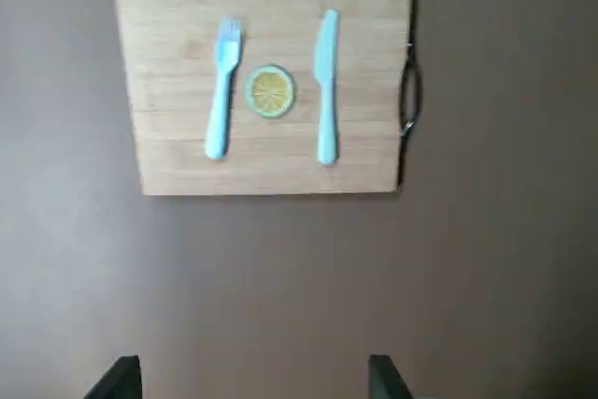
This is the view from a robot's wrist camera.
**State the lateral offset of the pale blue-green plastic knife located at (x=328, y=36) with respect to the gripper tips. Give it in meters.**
0.065 meters right

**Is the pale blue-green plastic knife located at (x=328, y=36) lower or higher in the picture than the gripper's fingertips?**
higher

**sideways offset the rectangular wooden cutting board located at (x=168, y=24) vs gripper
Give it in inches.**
4.8 inches left

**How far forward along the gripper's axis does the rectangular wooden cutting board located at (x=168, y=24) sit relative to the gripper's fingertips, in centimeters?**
32.6 centimeters

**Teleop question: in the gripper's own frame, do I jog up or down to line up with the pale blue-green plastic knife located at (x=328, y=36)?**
up

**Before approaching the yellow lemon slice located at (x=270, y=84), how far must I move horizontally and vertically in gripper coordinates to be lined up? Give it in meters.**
0.003 meters left / 0.185 meters up

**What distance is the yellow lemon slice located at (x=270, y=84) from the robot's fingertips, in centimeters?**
38.2 centimeters

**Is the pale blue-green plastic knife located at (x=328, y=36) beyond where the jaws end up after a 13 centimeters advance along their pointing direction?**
yes

